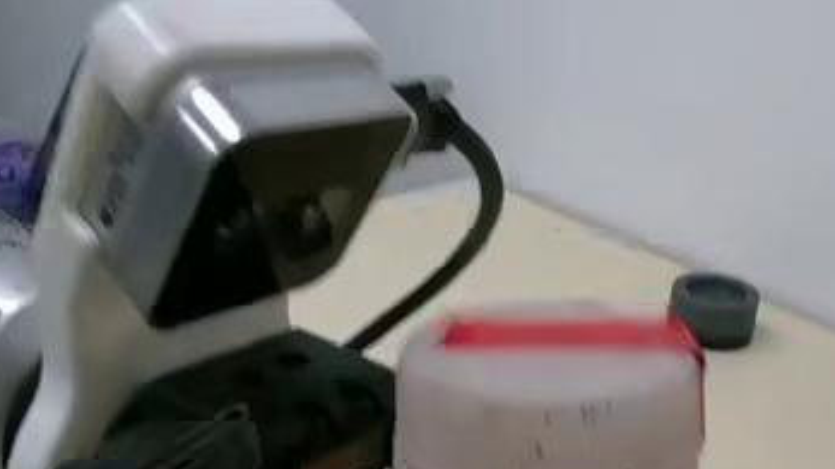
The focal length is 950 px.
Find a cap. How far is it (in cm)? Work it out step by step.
Position in the image: (547, 422)
Edges: (396, 429), (704, 440)
Size in pixels = √((704 - 396)² + (440 - 429)²) = 308 px
Real size ≈ 3.5 cm
Distance = focal length × real size / size in pixels = 950 × 3.5 / 308 = 10.8 cm
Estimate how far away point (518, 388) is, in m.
0.100
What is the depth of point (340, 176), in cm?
14.0
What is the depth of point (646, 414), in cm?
10.0
